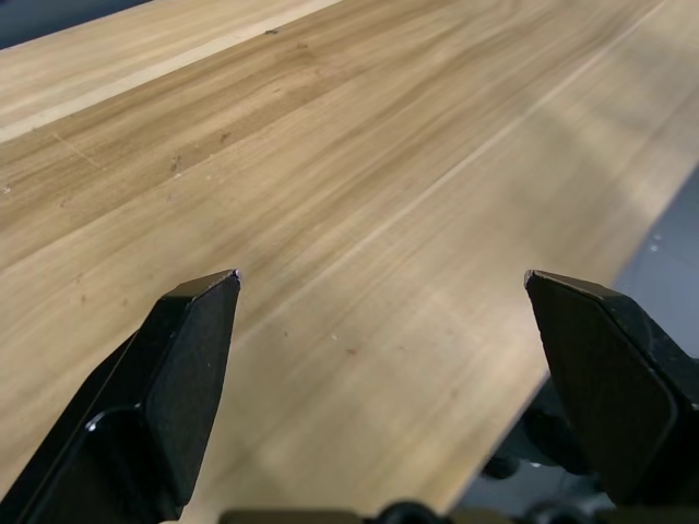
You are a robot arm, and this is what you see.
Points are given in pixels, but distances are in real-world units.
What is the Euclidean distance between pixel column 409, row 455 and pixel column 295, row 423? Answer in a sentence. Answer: The Euclidean distance from pixel column 409, row 455 to pixel column 295, row 423 measures 4.0cm.
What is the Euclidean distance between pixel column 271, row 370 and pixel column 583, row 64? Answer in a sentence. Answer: The Euclidean distance from pixel column 271, row 370 to pixel column 583, row 64 measures 28.4cm.
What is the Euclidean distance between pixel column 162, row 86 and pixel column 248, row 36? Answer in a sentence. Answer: The Euclidean distance from pixel column 162, row 86 to pixel column 248, row 36 measures 6.1cm.
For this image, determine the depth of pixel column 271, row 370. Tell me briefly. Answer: From the lens, pixel column 271, row 370 is about 15.1cm away.
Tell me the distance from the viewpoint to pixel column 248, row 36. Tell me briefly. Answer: The depth of pixel column 248, row 36 is 23.6cm.
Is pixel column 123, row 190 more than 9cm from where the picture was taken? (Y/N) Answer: Y
